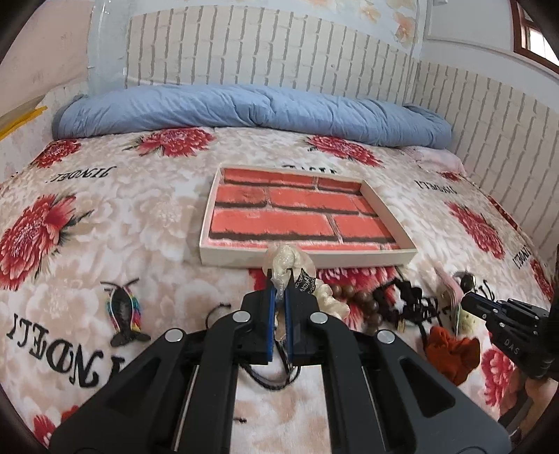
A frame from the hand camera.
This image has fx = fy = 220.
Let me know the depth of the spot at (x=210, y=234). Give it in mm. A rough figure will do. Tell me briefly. Close to 302 mm.
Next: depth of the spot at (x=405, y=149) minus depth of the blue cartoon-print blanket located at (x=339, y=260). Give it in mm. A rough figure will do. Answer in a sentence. The camera can't see the blue cartoon-print blanket from here.
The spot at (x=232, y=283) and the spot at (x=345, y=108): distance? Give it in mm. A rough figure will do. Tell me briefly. approx 883 mm
